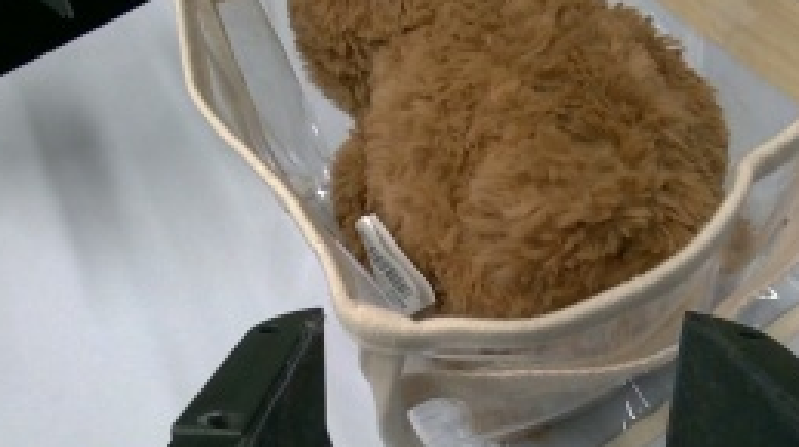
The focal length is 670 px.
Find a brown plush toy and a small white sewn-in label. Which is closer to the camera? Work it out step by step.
Brown plush toy: at (532, 155), depth ≈ 17.7 cm
Small white sewn-in label: at (405, 285), depth ≈ 22.0 cm
Comparison: 17.7 < 22.0
Closer: brown plush toy
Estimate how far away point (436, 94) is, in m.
0.220
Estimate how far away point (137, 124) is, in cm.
48.3
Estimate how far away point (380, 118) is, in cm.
24.2
